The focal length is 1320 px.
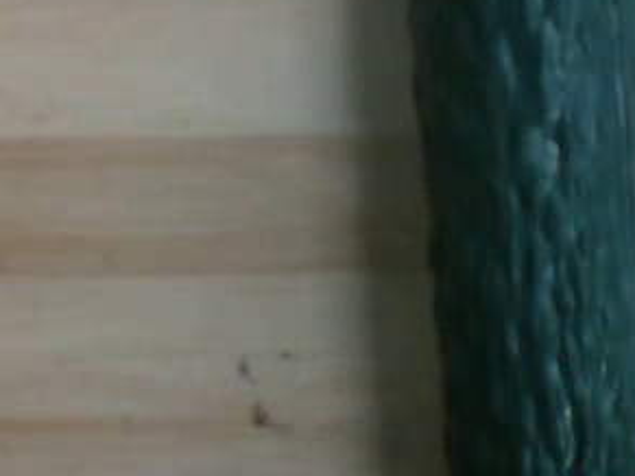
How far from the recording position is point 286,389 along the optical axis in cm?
21.3

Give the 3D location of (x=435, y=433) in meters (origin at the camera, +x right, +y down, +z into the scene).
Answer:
(0.019, 0.032, 0.211)

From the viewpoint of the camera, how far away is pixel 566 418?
0.496 ft

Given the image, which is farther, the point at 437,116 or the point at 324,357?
the point at 324,357

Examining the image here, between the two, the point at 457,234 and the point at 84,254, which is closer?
the point at 457,234

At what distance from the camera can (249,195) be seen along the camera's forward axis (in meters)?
0.222

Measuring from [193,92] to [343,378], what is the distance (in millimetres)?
56

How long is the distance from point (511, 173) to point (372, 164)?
6.6 cm

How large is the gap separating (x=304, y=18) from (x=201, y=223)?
4.0 centimetres

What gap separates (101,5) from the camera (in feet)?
0.761

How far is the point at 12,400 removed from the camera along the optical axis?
0.214 metres

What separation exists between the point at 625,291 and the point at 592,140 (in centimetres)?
1.9

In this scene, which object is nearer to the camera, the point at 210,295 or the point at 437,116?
the point at 437,116

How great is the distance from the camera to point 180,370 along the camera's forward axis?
0.215m

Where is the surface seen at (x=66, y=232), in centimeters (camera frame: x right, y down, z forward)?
(-4.2, -0.1, 22.1)

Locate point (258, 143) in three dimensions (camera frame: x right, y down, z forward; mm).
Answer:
(-10, -16, 225)

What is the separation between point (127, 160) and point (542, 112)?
8.8 cm

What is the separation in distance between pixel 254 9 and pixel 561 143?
0.088 meters

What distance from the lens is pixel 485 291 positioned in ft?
0.516

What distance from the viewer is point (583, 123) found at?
0.160 metres

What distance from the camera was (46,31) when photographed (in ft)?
0.757
